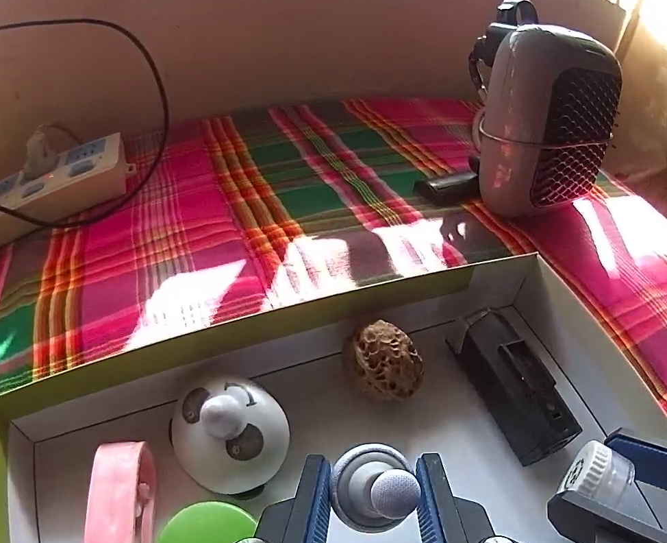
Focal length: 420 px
What's the z-distance of pixel (466, 99) from the camera?
Options: 182 millimetres | 755 millimetres | 470 millimetres | 292 millimetres
=> 470 millimetres
Taking depth into account, what's the distance between pixel (386, 430) and pixel (466, 99)?
Options: 444 millimetres | 239 millimetres
=> 444 millimetres
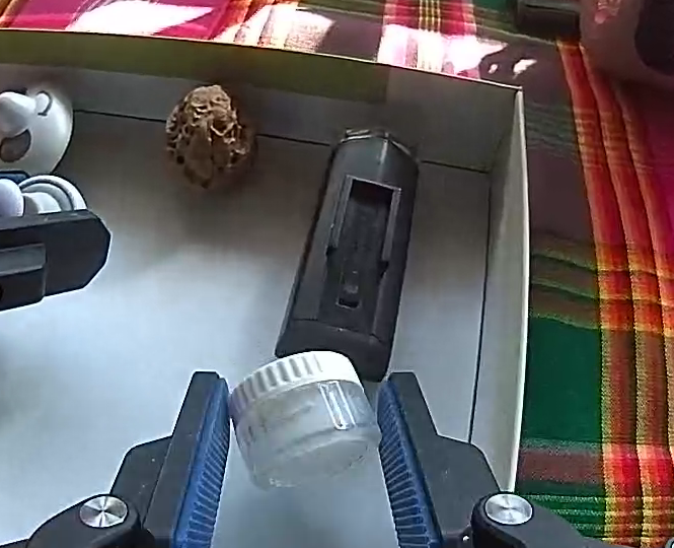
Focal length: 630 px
What's the z-distance of pixel (653, 412) from the camera?
Options: 149 millimetres | 255 millimetres | 437 millimetres | 750 millimetres
=> 149 millimetres
Taking depth into account, what's the distance between pixel (42, 203) and pixel (457, 361)?
Options: 107 millimetres | 49 millimetres
=> 107 millimetres
